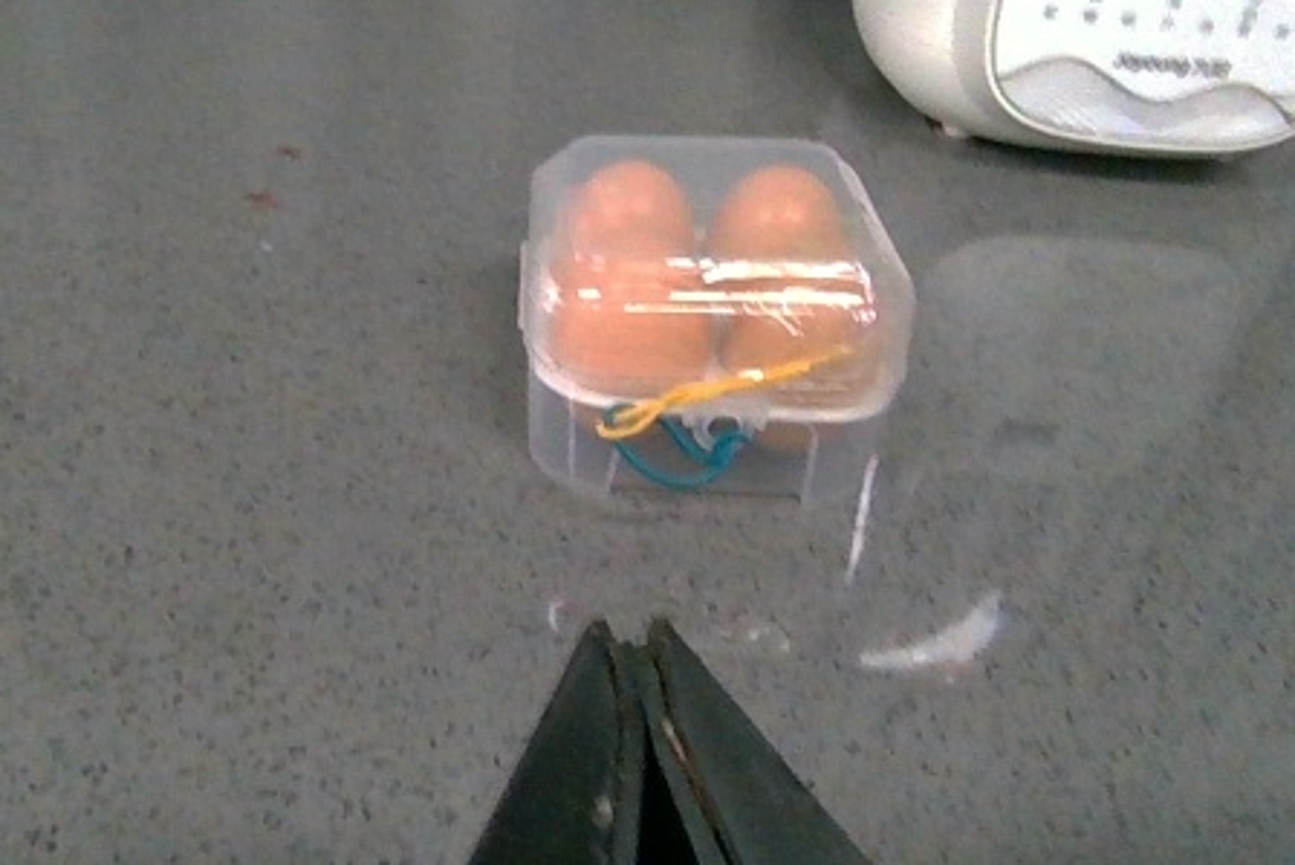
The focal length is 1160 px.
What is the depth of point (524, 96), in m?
0.558
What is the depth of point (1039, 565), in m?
0.297
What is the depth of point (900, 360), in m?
0.306
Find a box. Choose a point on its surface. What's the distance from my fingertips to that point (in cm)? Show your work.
Where the fingertips would meet: pixel (607, 663), depth ~ 10.2 cm
Box: pixel (721, 310), depth ~ 29.6 cm
Ahead = object depth - fingertip depth = 29.6 - 10.2 = 19.4 cm
Right of the fingertips ~ 4.6 cm
Down from the fingertips ~ -4.9 cm
Distance = sqrt(ahead**2 + right**2 + down**2) = sqrt(19.4**2 + 4.6**2 + (-4.9)**2) = 20.5 cm
